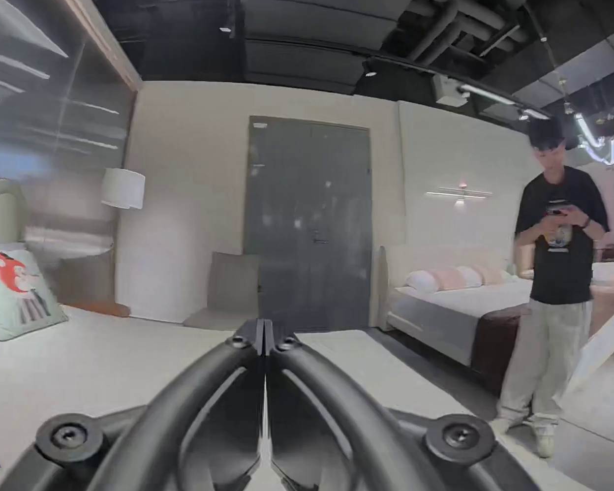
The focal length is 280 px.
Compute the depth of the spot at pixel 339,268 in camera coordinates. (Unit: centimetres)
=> 305.0 cm
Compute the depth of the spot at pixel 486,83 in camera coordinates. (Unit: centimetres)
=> 325.6 cm
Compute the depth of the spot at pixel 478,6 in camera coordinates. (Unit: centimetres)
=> 200.7 cm
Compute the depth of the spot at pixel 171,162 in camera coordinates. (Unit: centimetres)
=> 263.0 cm
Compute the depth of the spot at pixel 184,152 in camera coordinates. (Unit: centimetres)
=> 266.1 cm
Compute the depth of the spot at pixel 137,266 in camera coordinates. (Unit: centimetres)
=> 254.6 cm
